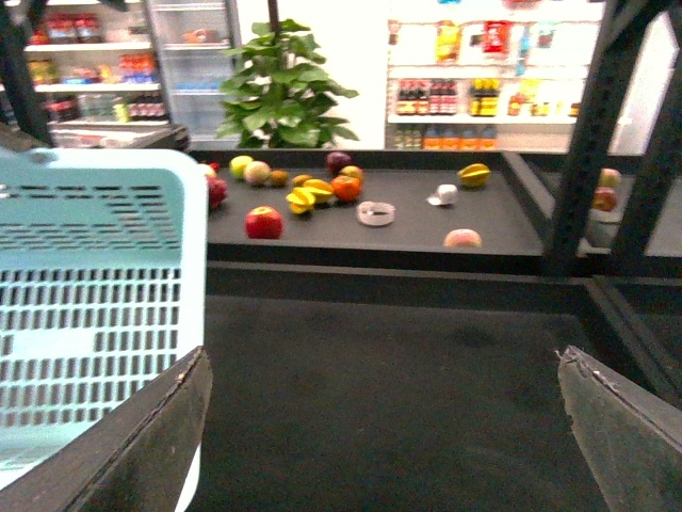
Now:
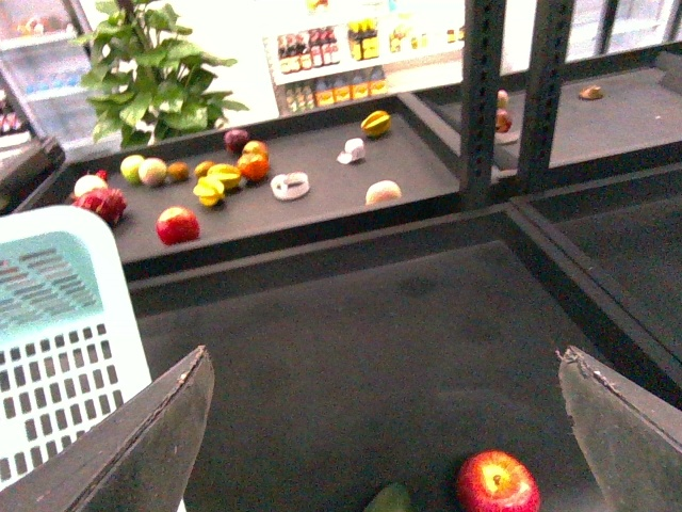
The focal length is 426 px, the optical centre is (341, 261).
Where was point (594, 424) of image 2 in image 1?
on the gripper
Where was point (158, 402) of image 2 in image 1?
on the gripper
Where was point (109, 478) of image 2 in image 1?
on the gripper
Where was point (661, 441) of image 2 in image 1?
on the gripper
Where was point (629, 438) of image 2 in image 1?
on the gripper
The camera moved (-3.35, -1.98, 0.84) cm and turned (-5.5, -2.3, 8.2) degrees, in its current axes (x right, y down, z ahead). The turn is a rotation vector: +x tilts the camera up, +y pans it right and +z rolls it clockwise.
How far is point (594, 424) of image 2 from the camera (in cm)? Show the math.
In image 1: it moves with the camera, so can't triangulate
Depth by eye ≈ 8.6 cm
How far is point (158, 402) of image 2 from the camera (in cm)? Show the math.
In image 1: it moves with the camera, so can't triangulate
Depth by eye ≈ 7.7 cm
